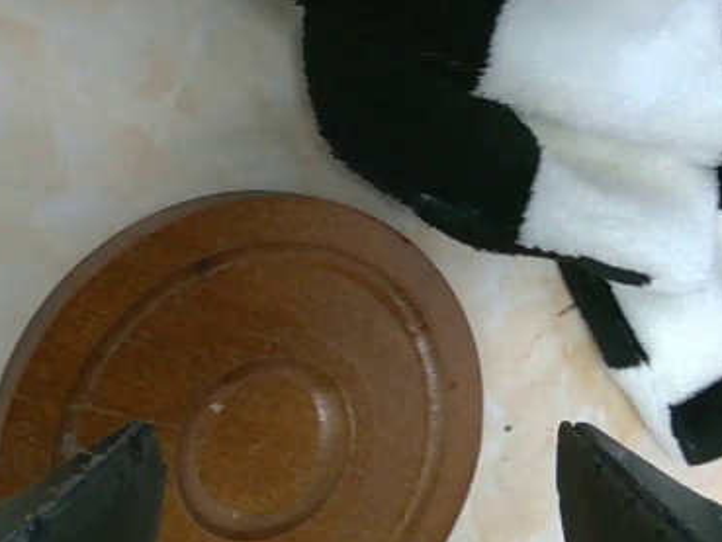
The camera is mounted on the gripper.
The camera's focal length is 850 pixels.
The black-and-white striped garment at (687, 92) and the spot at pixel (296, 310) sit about 3 inches from each other.
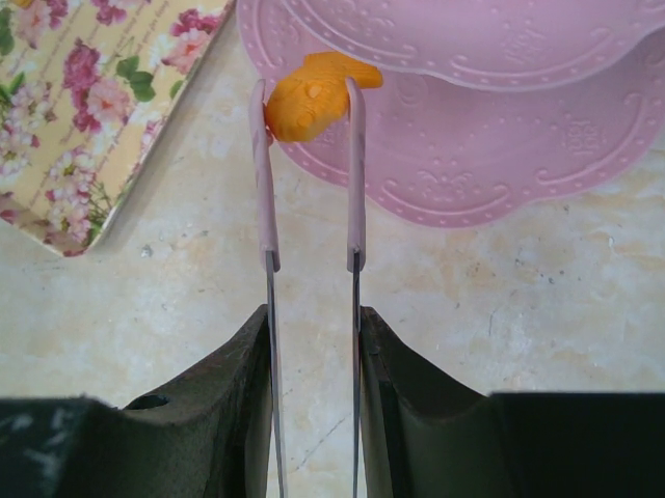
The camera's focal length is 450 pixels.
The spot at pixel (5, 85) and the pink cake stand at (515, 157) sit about 14 inches from each other.
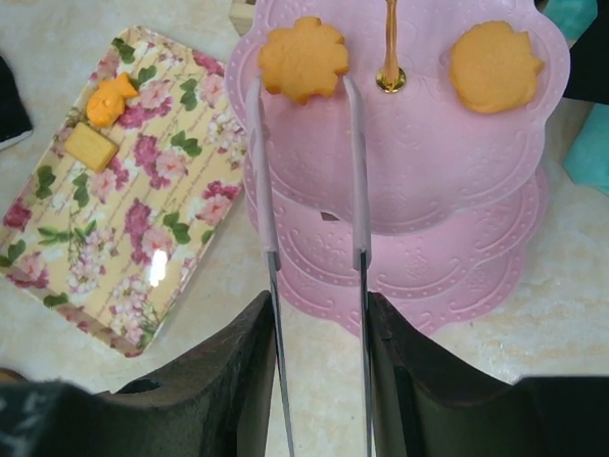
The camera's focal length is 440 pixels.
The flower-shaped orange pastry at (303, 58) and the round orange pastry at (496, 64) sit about 3 inches from each other.
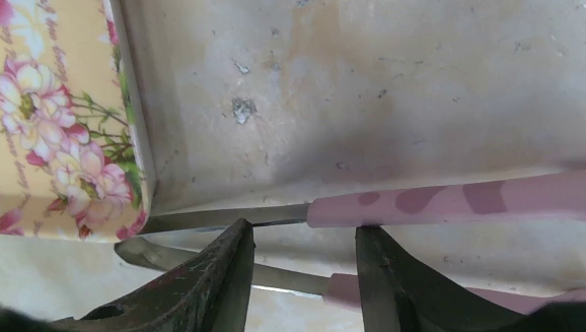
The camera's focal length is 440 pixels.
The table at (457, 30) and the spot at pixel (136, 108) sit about 4 inches from each other.
